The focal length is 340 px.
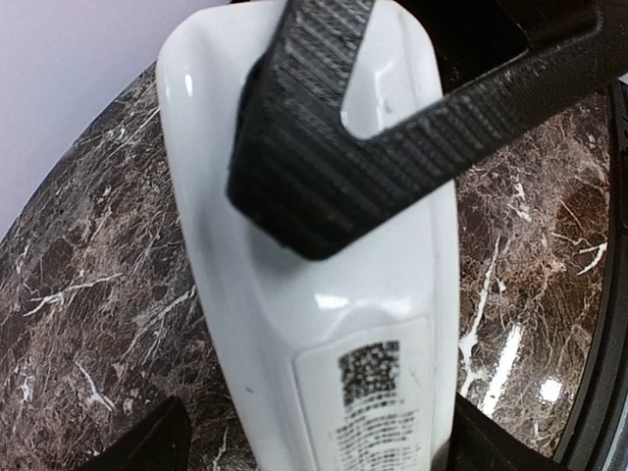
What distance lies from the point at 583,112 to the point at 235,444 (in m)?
0.533

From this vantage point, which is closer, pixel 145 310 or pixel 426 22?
pixel 426 22

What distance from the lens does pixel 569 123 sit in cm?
30.8

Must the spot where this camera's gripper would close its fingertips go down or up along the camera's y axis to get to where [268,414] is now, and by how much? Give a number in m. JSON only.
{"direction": "up", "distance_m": 0.023}

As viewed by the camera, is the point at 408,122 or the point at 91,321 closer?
the point at 408,122

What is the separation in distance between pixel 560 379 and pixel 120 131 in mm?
586

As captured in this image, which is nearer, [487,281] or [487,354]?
[487,354]

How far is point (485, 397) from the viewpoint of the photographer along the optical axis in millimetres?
208

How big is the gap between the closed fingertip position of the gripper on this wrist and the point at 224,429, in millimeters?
179

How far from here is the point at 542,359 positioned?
8.28 inches

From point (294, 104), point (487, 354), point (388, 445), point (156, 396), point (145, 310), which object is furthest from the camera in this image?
point (145, 310)

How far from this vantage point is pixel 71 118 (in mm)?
445

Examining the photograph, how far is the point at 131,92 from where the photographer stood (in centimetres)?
46.7

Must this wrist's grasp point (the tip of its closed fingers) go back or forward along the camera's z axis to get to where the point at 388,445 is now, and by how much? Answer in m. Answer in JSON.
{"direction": "back", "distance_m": 0.037}

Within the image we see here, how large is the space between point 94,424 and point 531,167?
19.73 inches

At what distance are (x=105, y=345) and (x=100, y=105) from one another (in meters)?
0.429

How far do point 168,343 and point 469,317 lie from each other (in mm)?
253

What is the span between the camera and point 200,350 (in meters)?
0.261

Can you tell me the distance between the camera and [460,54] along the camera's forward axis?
2.48 inches

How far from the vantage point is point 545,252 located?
9.79 inches

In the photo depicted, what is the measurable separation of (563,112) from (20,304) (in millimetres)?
729

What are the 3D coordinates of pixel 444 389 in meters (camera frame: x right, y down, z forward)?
(0.028, 0.031, 0.061)

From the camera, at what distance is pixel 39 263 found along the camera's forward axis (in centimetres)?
33.8

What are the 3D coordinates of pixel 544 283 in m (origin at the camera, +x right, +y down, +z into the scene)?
(0.205, 0.040, 0.237)

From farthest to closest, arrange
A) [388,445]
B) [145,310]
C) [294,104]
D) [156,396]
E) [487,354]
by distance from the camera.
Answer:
[145,310]
[156,396]
[487,354]
[388,445]
[294,104]

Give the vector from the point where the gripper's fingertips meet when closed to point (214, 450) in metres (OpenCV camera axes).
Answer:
(-0.074, 0.114, 0.129)

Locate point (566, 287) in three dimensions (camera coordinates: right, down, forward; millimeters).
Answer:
(228, 44, 231)
